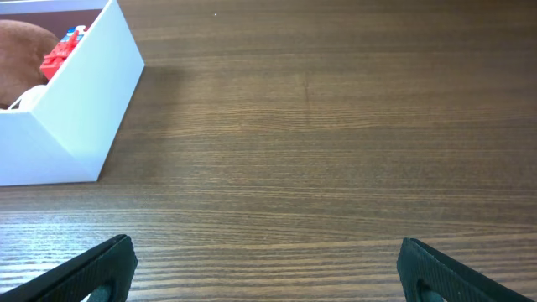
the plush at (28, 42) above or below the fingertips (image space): above
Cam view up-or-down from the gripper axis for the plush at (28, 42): up
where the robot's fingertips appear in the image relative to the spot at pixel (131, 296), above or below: above
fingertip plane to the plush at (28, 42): 22.7 cm
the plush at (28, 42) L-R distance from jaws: 24.7 cm left
